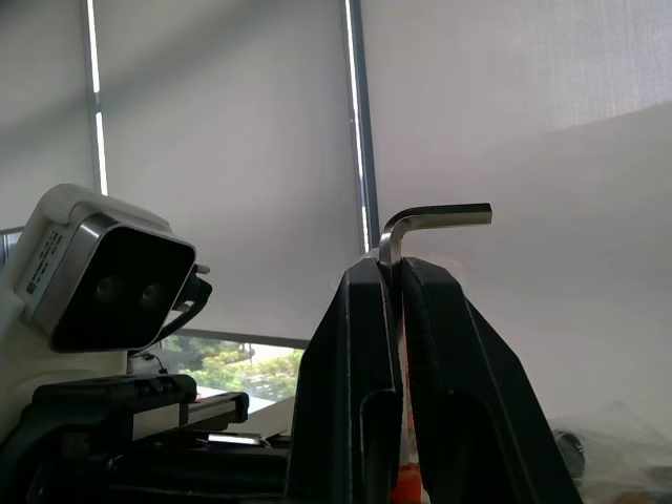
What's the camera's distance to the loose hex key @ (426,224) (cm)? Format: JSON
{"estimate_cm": 10.2}
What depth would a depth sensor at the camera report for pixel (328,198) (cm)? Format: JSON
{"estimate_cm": 80.6}
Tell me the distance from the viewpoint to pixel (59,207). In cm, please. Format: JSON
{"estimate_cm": 11.5}
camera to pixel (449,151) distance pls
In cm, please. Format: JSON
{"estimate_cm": 65.3}
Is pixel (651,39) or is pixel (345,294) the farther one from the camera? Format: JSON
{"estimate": "pixel (651,39)"}
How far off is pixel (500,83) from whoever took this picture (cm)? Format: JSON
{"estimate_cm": 59.9}
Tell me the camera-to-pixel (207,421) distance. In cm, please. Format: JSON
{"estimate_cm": 15.0}
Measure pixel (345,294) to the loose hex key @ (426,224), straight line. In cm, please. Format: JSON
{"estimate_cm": 3.6}
